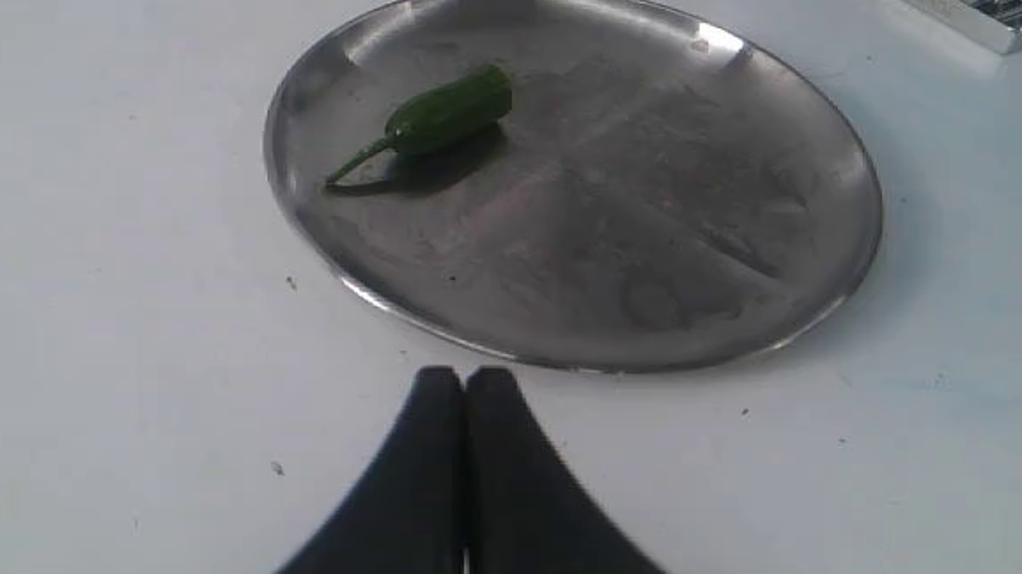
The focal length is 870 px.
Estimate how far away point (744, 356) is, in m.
0.291
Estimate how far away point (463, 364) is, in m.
0.289
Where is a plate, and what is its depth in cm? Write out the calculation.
Location: (686, 257)
Opposite edges: (264, 146), (881, 208)
Size in the image = √((881 - 264)² + (208 - 146)²) = 620 px
Physical size ≈ 25.2 cm
Distance = focal length × physical size / size in the image = 870 × 25.2 / 620 = 35.4 cm
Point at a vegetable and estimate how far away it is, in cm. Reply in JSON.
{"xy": [452, 107], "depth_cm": 36.5}
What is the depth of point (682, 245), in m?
0.340
